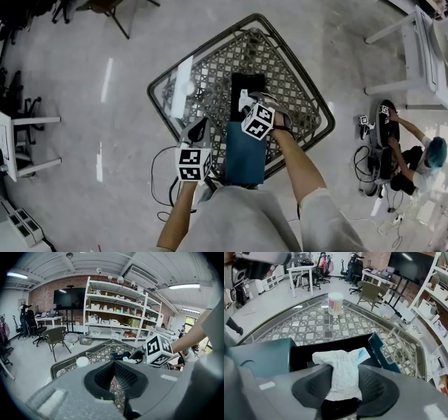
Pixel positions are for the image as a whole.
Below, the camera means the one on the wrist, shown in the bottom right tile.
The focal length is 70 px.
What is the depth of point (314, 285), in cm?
214.2
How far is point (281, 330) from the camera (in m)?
0.19
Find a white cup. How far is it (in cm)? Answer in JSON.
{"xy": [334, 304], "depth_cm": 23.2}
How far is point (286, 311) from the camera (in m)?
0.24
